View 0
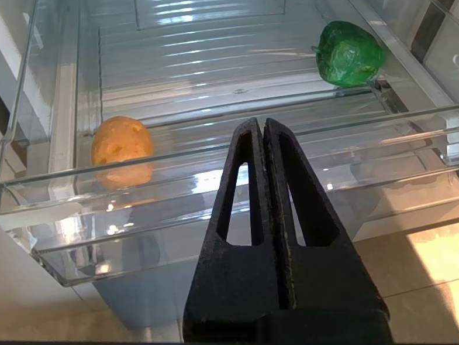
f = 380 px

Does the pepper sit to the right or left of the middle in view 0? right
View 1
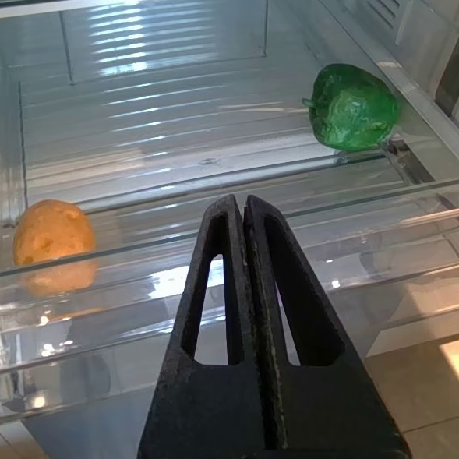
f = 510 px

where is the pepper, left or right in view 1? right
